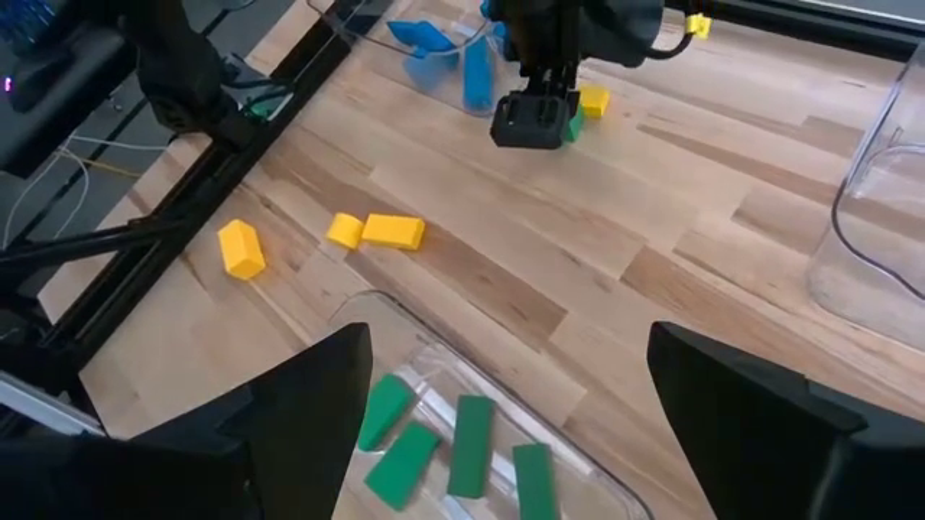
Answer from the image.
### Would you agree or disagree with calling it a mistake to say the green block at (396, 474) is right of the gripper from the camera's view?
agree

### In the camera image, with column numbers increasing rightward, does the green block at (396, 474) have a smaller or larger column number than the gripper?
smaller

